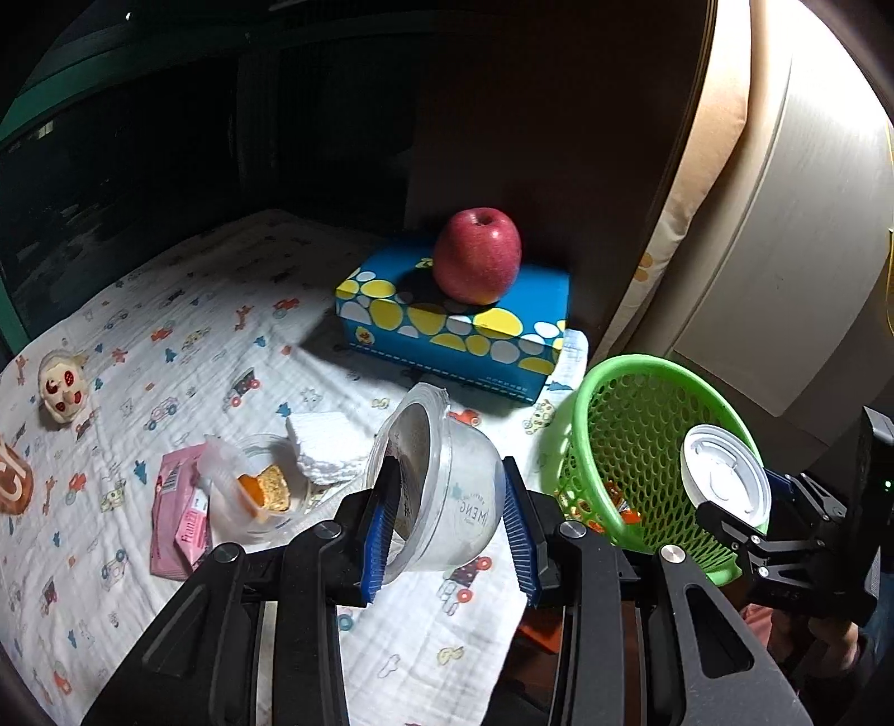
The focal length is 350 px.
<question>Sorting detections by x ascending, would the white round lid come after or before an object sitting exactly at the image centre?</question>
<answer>after</answer>
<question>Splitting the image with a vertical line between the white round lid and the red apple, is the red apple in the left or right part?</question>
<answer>left</answer>
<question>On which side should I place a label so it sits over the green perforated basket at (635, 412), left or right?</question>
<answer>right</answer>
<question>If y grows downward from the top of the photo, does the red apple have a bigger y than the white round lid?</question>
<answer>no</answer>
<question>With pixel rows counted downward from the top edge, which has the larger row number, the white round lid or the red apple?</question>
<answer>the white round lid</answer>
